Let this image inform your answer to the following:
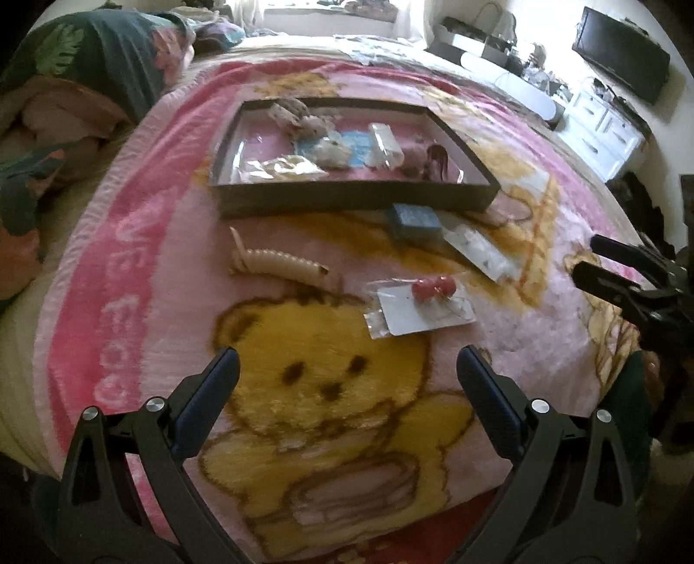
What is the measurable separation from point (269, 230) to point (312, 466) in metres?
0.18

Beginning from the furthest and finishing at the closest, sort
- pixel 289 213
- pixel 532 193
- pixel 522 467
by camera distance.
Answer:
pixel 532 193 → pixel 289 213 → pixel 522 467

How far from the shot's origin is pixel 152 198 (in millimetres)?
235

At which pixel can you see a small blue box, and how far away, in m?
[414, 221], 0.213 m

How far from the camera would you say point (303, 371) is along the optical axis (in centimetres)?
15.4

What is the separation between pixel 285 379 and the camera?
0.488ft

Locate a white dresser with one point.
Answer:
[603,129]

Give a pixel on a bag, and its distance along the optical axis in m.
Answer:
(482, 254), 0.223 m

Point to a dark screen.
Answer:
(625, 52)

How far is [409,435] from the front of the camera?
14.1 centimetres

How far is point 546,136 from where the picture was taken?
634 millimetres

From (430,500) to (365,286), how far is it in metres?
0.16

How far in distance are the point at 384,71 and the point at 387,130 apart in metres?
0.49

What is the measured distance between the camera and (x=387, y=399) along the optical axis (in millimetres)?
150

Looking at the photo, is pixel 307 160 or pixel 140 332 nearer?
pixel 140 332

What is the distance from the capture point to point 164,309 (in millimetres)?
165

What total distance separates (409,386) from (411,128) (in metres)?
0.39

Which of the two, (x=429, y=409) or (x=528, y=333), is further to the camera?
(x=528, y=333)

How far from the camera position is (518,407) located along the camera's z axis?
6.4 cm

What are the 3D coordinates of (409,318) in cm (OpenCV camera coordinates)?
(4.2, 2.8, 17.5)

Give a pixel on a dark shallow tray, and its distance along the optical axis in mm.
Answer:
[347, 200], 234 mm

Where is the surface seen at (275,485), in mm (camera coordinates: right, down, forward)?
(-42, 123, 118)
